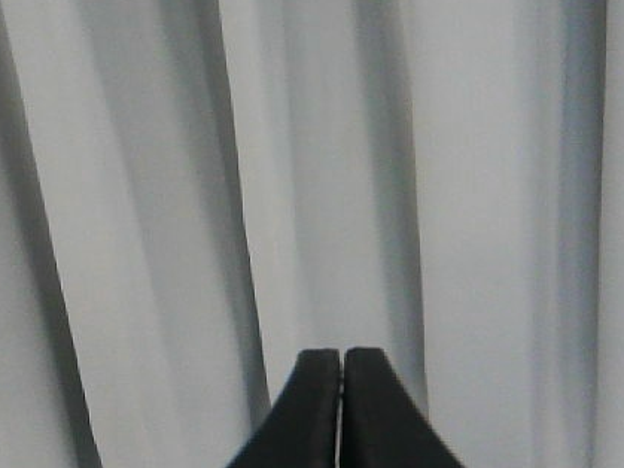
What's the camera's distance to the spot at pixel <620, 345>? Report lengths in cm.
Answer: about 50.3 centimeters
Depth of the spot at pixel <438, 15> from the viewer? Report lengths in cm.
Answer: about 41.9 centimeters
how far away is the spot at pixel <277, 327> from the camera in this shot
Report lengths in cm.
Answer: about 49.7 centimeters
